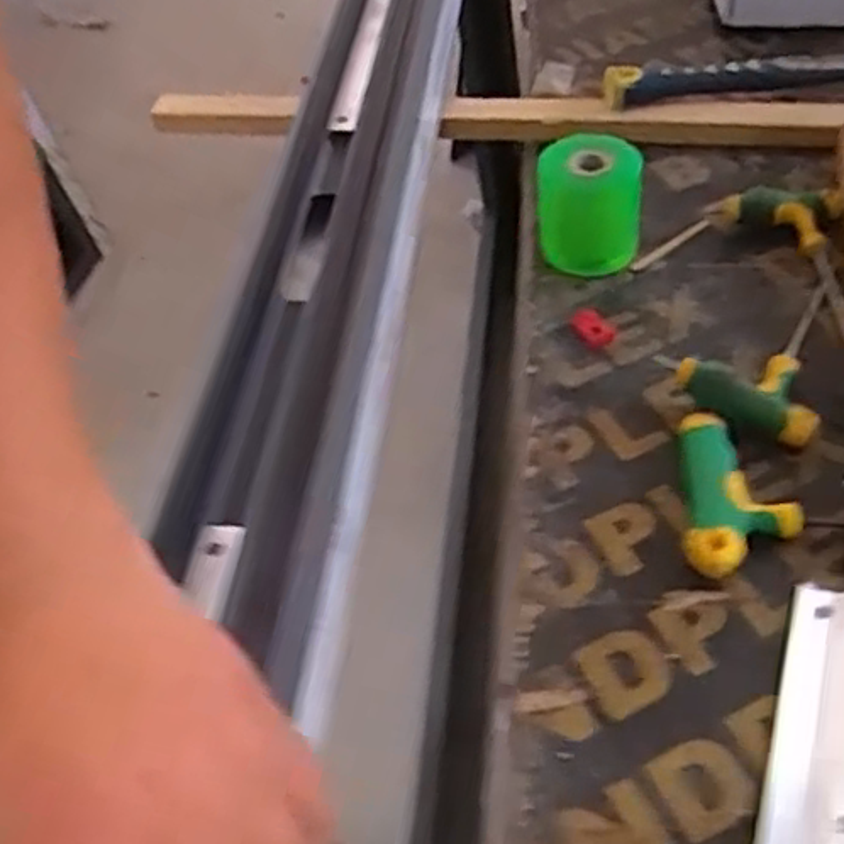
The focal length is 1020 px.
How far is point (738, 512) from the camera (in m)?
0.435
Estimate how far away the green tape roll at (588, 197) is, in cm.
56.5
